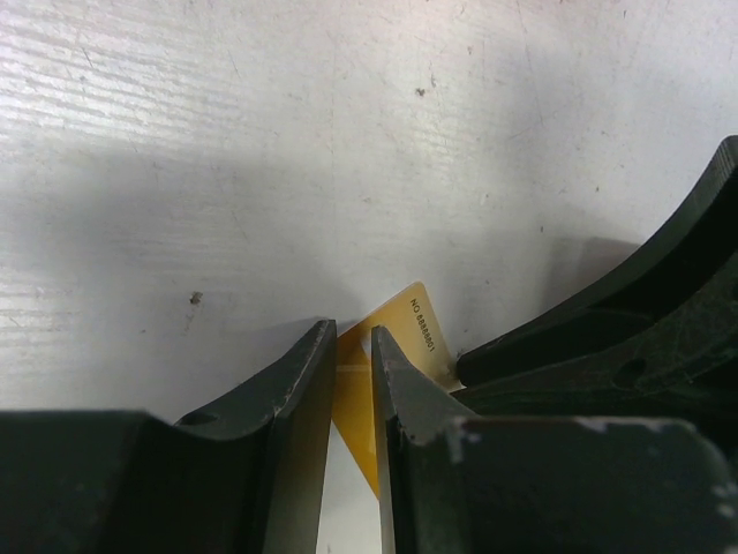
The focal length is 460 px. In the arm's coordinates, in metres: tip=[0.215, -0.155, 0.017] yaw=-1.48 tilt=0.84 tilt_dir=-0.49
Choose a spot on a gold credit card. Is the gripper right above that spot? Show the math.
Gold credit card: pixel (408, 316)
Where the gripper would land: (341, 328)
Gap right in the image ≈ 0.028 m
Gap up in the image ≈ 0.000 m
Image right, in the arm's axes = (cos(yaw), sin(yaw)) = (cos(-1.48), sin(-1.48)) = (0.091, -0.996)
Image up, in the arm's axes = (-sin(yaw), cos(yaw)) = (0.996, 0.091)
Move = gap right · image right + gap up · image up = 0.028 · (0.091, -0.996) + 0.000 · (0.996, 0.091) = (0.003, -0.028) m
Target = tip + move = (0.215, -0.155) + (0.003, -0.028) = (0.218, -0.183) m
Distance to move = √(0.003² + (-0.028)²) = 0.028 m
Lined up (within 0.02 m)? 0.028 ≥ 0.02, so no
